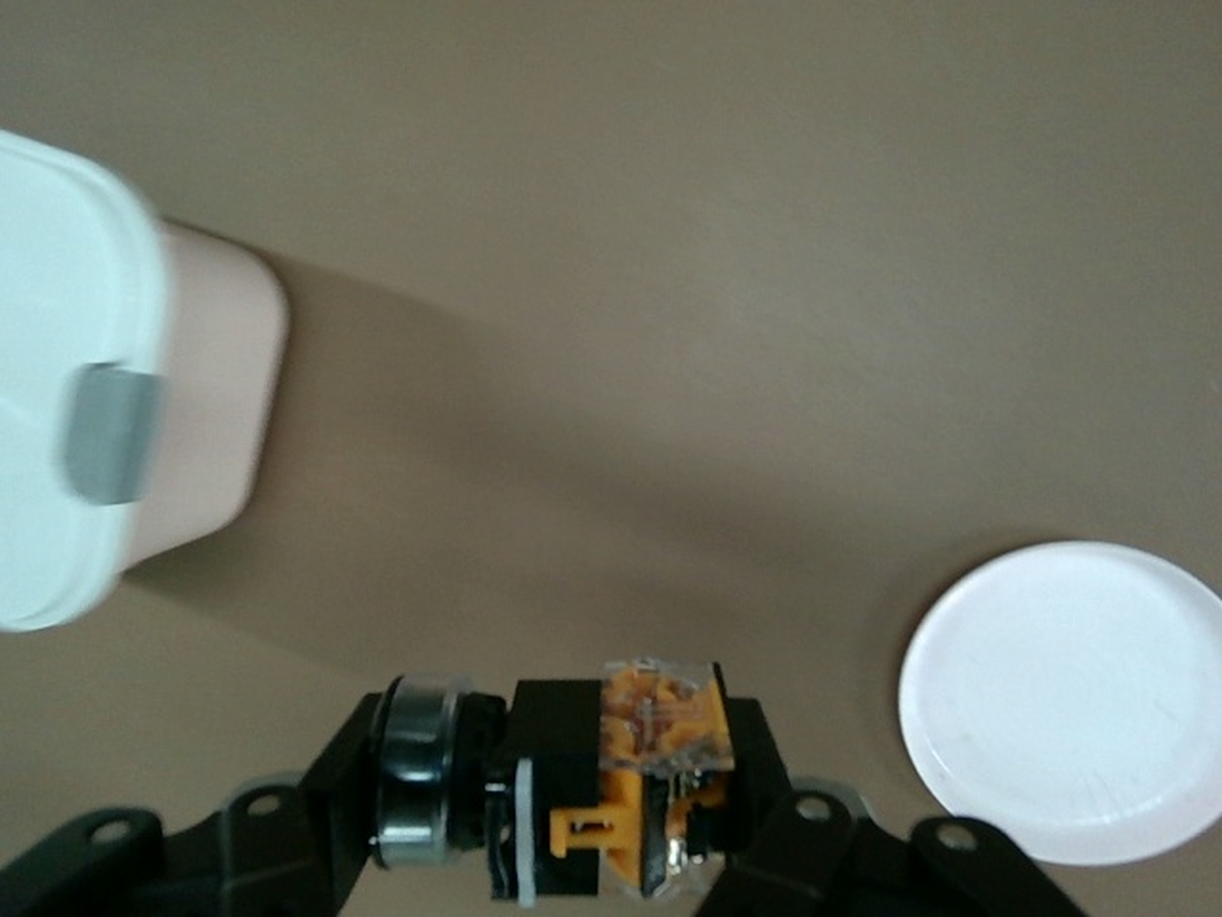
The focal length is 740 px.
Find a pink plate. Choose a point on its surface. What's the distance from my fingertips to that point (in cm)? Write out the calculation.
Where the fingertips would meet: pixel (567, 730), depth ≈ 16.4 cm
Pink plate: pixel (1070, 709), depth ≈ 41.8 cm
Ahead = object depth − fingertip depth = 41.8 − 16.4 = 25.4 cm
Right of the fingertips ≈ 27.0 cm
Down from the fingertips ≈ 8.2 cm
Distance = √(ahead² + right² + down²) = √(25.4² + 27.0² + 8.2²) = 38.0 cm
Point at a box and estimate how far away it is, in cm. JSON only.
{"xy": [58, 383], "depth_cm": 33.6}
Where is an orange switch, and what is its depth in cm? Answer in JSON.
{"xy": [621, 774], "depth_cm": 12.4}
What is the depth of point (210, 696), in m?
0.522
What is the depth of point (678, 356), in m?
0.440
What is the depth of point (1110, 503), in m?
0.406
